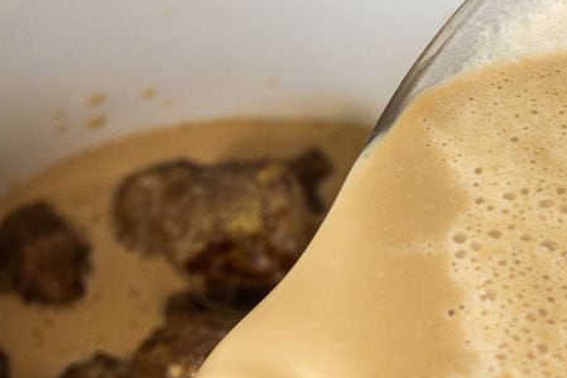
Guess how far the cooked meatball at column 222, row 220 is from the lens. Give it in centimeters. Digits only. 46.9
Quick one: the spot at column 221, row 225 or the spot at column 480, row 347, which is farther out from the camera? spot at column 221, row 225
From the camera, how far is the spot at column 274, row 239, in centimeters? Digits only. 46.8
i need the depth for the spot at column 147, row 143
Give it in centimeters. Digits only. 50.6
